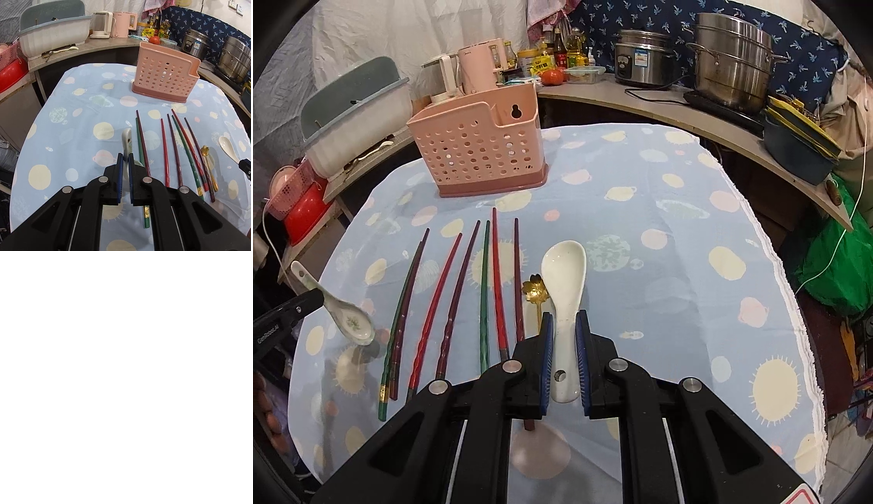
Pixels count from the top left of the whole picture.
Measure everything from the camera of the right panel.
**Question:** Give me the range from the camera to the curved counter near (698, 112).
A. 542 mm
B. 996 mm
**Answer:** A

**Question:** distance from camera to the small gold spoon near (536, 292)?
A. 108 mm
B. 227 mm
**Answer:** B

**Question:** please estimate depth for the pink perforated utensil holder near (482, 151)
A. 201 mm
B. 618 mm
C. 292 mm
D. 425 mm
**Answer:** C

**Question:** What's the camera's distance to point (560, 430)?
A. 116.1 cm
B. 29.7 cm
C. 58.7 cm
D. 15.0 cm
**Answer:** D

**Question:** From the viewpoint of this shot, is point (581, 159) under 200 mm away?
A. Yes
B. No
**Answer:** B

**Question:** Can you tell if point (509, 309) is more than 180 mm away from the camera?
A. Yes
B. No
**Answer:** A

